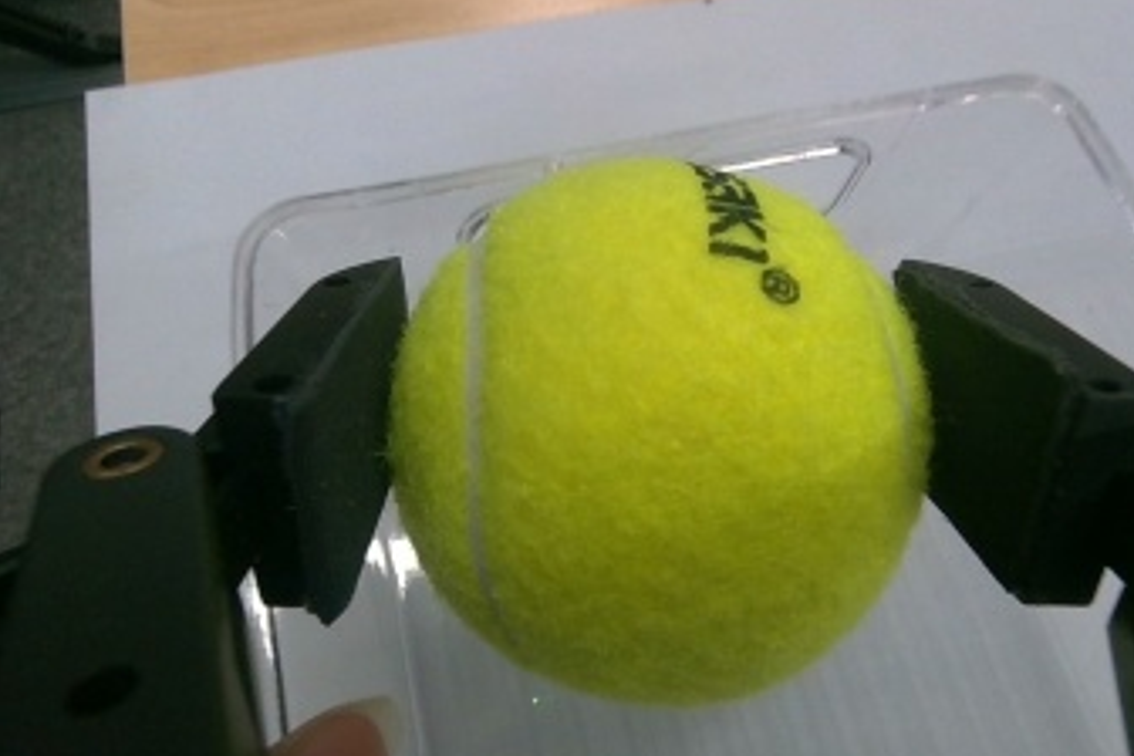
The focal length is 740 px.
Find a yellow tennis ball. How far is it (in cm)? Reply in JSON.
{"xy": [653, 426], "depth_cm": 7.5}
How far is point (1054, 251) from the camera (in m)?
0.214
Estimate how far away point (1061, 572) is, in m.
0.083
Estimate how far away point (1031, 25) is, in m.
0.249
